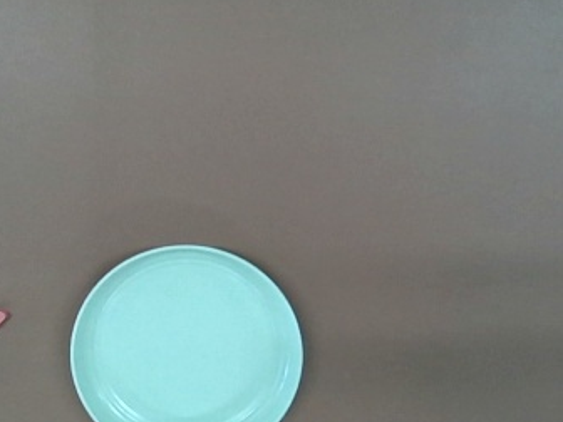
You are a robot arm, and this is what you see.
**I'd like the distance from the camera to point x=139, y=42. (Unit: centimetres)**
52.9

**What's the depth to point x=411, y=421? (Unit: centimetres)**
59.9

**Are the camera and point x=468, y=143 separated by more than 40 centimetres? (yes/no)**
Yes

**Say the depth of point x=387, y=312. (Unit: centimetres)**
58.3

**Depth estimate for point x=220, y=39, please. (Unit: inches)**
21.1

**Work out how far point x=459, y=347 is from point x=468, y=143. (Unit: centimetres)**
18.1

